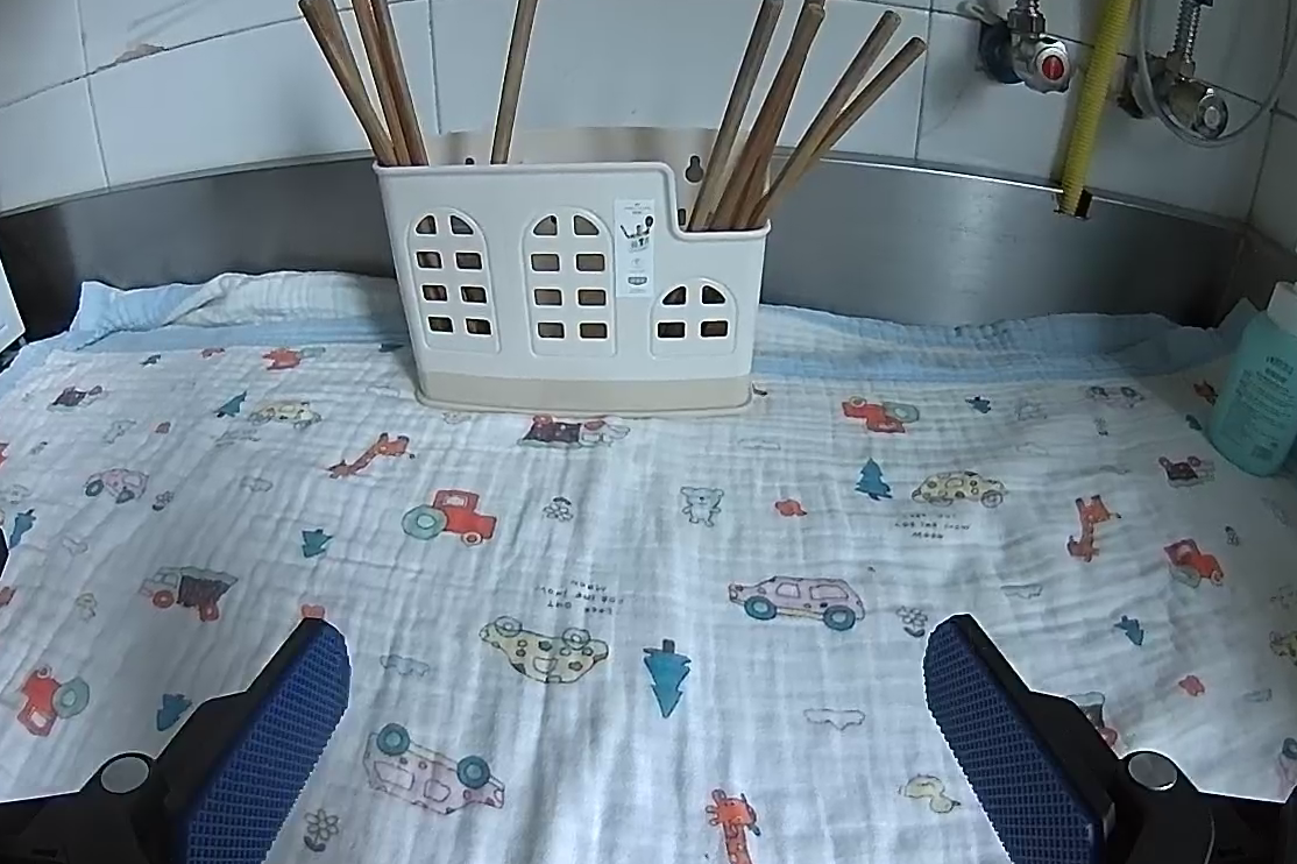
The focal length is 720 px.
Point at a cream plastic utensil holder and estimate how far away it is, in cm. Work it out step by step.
Position in the image: (552, 274)
Opposite edges: (397, 278), (762, 265)
Size in the image = sqrt((762 - 397)^2 + (278 - 265)^2) = 365 px
Physical size: about 18.7 cm
Depth = focal length * physical size / size in the image = 720 * 18.7 / 365 = 36.9 cm
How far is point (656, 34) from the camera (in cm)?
41.2
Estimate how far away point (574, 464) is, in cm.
35.5
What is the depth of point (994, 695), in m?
0.077
